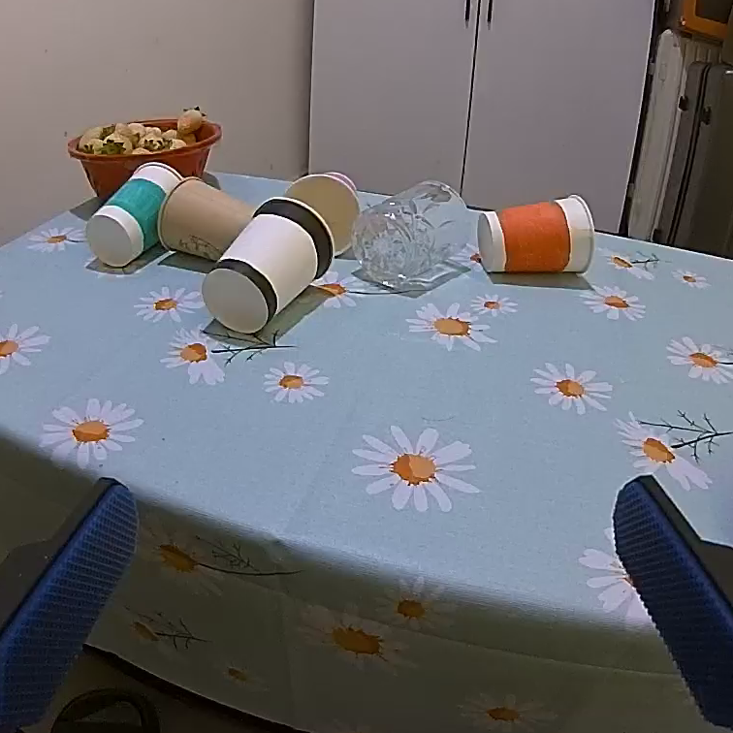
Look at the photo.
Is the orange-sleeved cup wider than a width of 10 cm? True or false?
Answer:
False.
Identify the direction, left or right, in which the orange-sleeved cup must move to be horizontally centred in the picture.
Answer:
Left.
